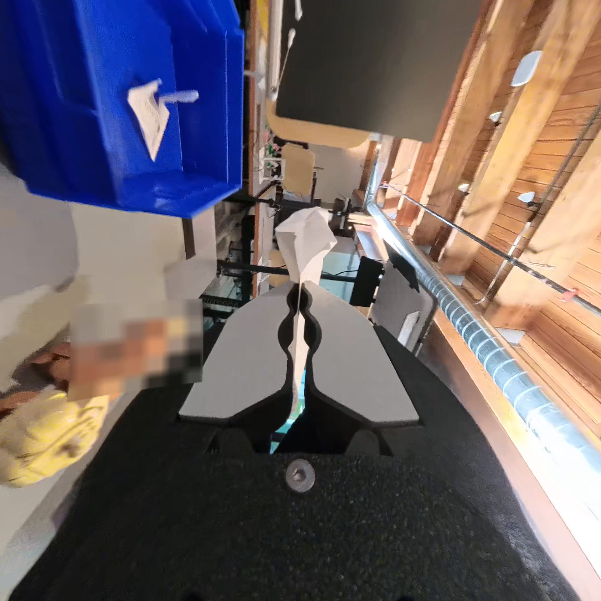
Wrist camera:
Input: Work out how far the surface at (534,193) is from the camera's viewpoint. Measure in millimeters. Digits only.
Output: 2657
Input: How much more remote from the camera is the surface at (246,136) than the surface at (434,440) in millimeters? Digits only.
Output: 1507
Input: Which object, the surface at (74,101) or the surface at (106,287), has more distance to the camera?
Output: surface at (106,287)
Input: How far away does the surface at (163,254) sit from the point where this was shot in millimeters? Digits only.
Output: 472
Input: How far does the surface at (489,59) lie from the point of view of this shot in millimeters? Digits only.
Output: 3311
